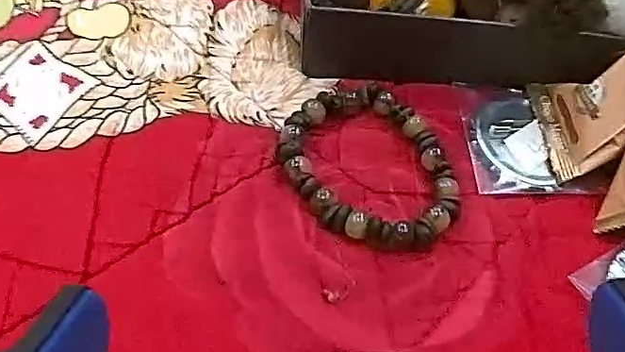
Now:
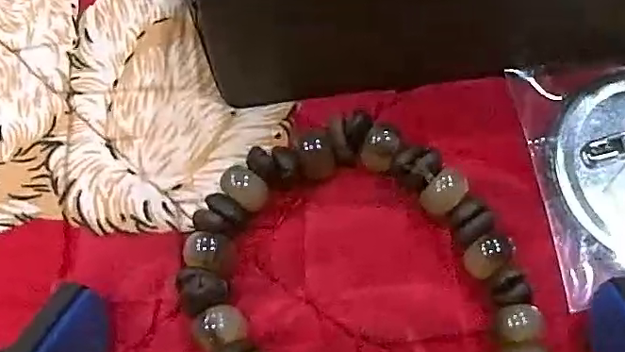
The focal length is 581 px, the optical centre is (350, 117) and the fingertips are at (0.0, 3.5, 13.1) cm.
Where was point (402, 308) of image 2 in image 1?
[387, 176]
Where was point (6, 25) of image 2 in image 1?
[159, 10]
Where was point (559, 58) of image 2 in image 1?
[484, 76]
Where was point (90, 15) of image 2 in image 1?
[222, 15]
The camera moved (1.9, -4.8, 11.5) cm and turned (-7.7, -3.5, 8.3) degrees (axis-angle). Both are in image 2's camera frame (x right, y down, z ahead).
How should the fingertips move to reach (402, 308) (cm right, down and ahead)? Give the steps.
Match in image 1: (387, 176)
Lens distortion: small
With the camera's turn undone = (387, 176) rotated by (7.7, 3.5, -8.3) degrees = (425, 90)
Shift in y = 90 - 308 = -218 px
Pixels from centre = 90 - 117 = -27 px
Depth = (focal length × move down - pixels from centre × move ahead) / shift = (581 × (-4.8) - (-27) × 11.5) / (-218) = (-2788.8 - (-310.5)) / (-218) = -2478.3 / (-218) = 11.4 cm
Right of the camera ≈ 1.1 cm
Down from the camera ≈ 3.9 cm
Offset = (right, down, depth) - fingertips = (1.1, 3.9, 11.4) - (0.0, 3.5, 13.1) = (1.1, 0.4, -1.7) cm
If I closed now, would that point be between the fingertips? yes
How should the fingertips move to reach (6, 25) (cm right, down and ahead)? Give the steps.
Match in image 1: (159, 10)
Lens distortion: too large to triangulate
Depth by eye ≈ 15.5 cm
Right of the camera ≈ -10.6 cm
Down from the camera ≈ -2.8 cm
Offset = (right, down, depth) - fingertips = (-10.6, -2.8, 15.5) - (0.0, 3.5, 13.1) = (-10.6, -6.3, 2.4) cm
If I closed now, would that point be between the fingertips? no
